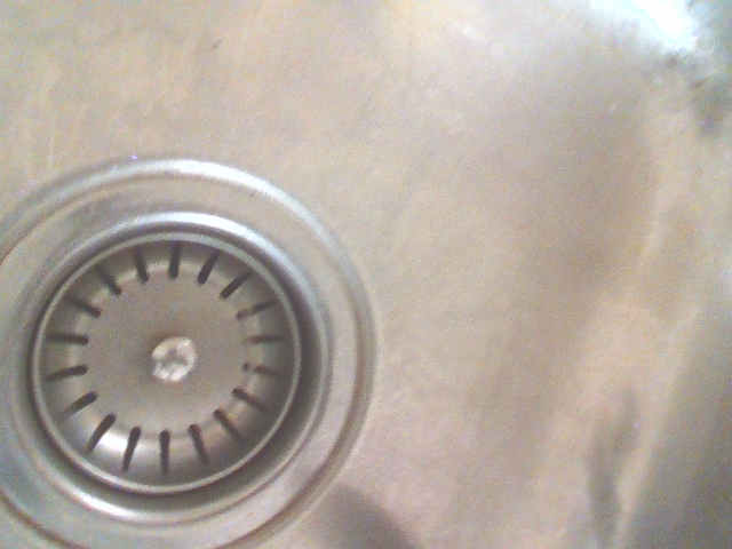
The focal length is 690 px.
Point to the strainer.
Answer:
(173, 361)

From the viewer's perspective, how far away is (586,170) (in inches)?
8.72

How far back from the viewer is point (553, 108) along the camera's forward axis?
21.5 centimetres

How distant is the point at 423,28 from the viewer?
198 millimetres

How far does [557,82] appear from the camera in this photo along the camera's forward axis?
215mm
